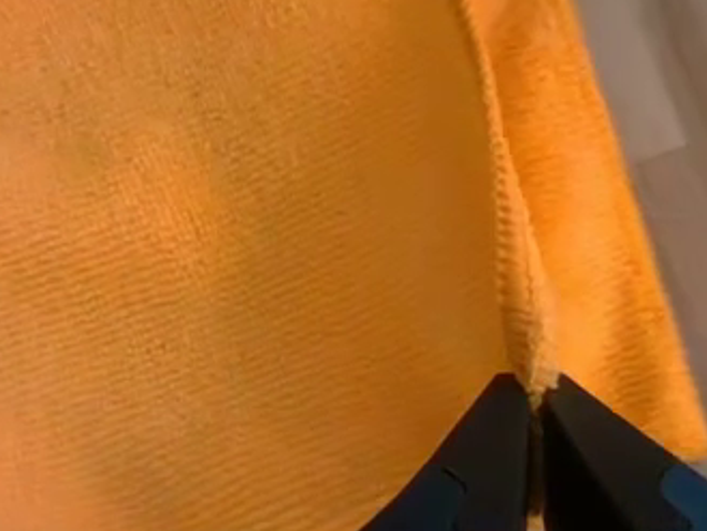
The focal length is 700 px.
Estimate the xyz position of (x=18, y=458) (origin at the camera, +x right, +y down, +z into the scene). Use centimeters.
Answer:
(-6.7, 3.9, 15.3)

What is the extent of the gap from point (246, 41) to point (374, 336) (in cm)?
6.8

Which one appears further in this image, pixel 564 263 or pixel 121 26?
pixel 121 26

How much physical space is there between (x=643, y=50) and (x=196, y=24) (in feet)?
0.32

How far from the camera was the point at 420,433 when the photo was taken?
0.437 ft

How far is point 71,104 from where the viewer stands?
6.23 inches

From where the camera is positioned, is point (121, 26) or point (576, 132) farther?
point (121, 26)

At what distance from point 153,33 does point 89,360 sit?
0.229 ft

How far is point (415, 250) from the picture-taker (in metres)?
0.14

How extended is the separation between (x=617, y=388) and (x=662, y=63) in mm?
72

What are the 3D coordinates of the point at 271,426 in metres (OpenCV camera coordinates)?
(-0.016, 0.033, 0.144)

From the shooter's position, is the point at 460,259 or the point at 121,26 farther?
the point at 121,26

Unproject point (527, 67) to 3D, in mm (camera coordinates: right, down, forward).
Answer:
(36, -40, 139)

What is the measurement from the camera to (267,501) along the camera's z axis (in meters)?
0.14

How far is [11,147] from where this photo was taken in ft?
0.52

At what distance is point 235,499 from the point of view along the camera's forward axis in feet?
0.47

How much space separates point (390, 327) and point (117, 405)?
59mm

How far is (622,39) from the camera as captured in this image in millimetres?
147

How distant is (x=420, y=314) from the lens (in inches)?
5.38

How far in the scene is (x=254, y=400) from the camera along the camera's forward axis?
0.15 metres
